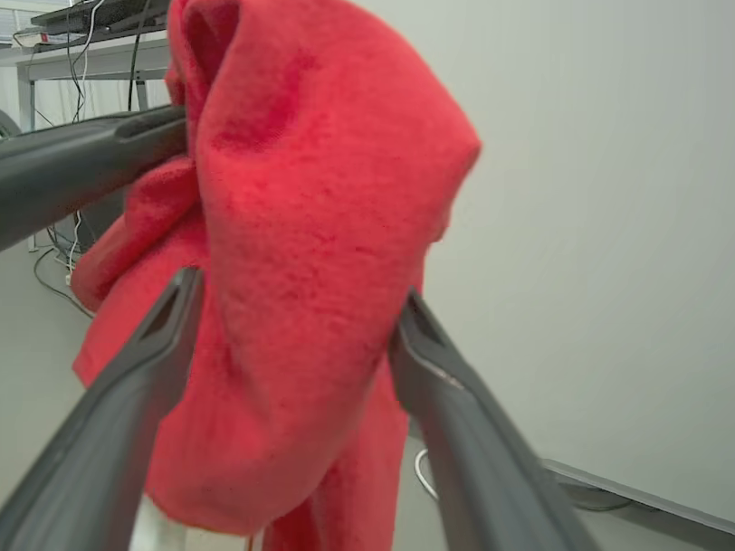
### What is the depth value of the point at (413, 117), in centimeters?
8.7 centimeters.

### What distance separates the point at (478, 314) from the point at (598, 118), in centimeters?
31.8 centimeters.

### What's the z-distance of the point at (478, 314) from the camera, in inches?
29.2 inches.

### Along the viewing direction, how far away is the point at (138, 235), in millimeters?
118 millimeters.

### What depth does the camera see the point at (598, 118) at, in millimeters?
586 millimeters.

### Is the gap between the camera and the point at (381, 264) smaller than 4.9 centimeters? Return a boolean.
False

